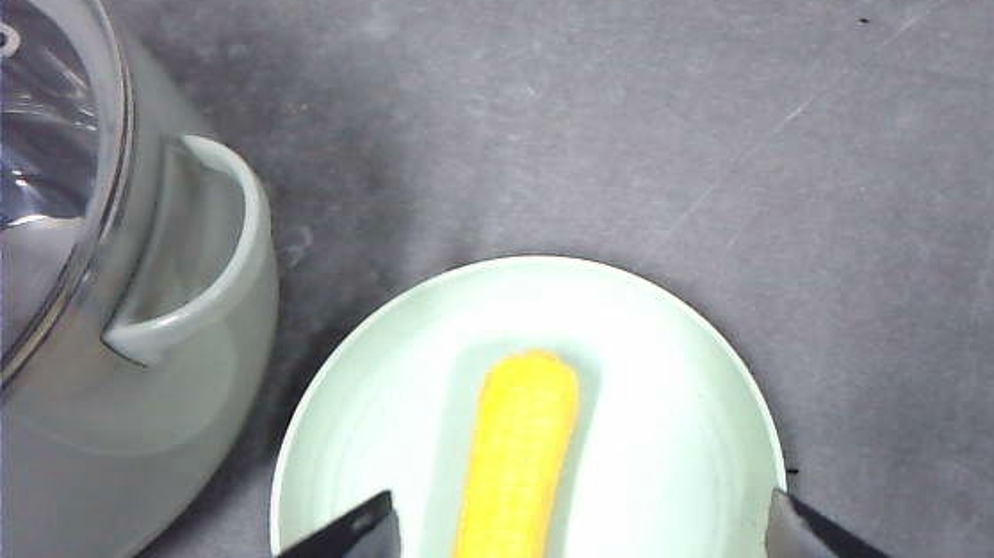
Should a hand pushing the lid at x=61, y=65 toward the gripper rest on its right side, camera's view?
no
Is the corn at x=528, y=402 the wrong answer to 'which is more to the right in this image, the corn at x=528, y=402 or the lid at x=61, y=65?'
no
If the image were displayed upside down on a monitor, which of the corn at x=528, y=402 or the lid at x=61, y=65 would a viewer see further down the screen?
the lid
